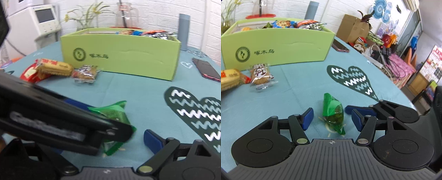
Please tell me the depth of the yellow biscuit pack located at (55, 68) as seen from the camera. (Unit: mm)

Approx. 266 millimetres

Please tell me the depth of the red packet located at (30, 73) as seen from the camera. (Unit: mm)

Approx. 265 millimetres

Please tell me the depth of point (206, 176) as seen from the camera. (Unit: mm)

Approx. 38 millimetres

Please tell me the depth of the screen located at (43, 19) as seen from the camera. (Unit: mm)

Approx. 663 millimetres

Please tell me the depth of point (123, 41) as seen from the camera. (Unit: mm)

Approx. 260 millimetres

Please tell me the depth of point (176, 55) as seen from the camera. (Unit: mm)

Approx. 238 millimetres

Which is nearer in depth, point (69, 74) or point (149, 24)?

Point (69, 74)

